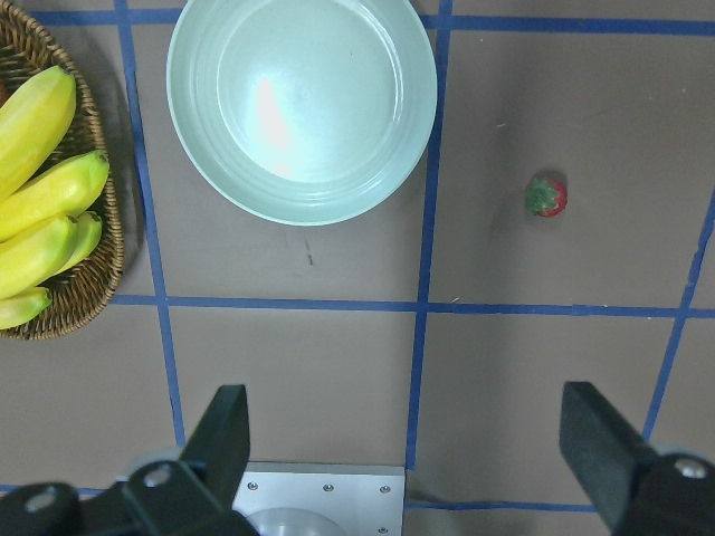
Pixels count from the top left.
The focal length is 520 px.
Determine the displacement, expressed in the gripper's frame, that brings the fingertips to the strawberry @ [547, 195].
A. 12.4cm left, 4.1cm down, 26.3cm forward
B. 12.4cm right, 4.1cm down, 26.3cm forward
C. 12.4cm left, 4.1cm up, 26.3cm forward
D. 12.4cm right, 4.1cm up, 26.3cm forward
D
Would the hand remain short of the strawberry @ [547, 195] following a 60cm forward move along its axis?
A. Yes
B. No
B
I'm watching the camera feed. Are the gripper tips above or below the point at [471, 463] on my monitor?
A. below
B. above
B
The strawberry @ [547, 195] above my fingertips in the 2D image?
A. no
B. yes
B
